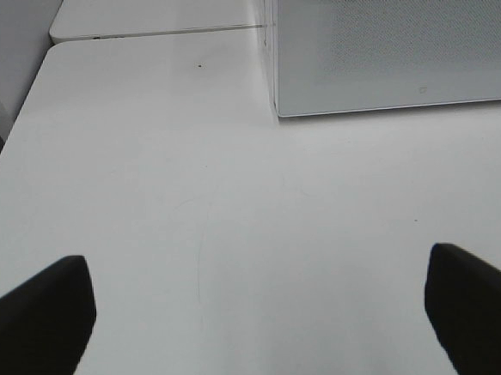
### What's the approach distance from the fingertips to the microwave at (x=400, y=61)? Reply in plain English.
39.2 centimetres in the pointing direction.

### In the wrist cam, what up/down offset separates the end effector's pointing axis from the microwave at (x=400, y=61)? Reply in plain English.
3.5 centimetres up in the wrist view.

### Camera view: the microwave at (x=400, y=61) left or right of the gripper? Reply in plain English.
Right, I think.

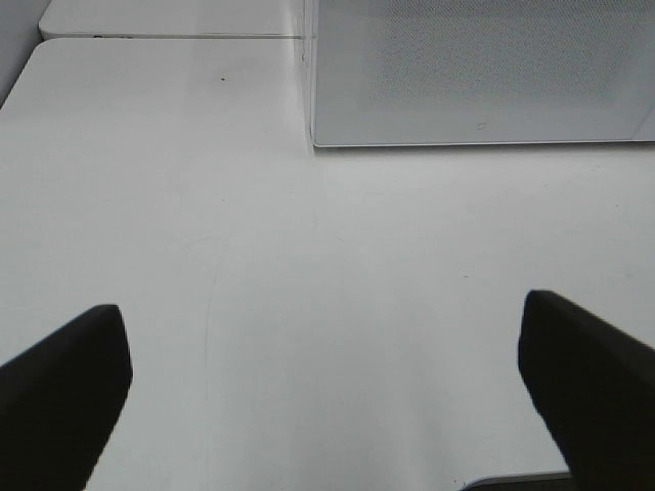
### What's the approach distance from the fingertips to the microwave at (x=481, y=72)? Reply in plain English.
40.5 centimetres in the pointing direction.

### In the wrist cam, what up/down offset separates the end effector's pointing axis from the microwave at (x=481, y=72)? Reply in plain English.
3.5 centimetres up in the wrist view.

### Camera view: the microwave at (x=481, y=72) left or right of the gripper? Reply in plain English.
Right, I think.

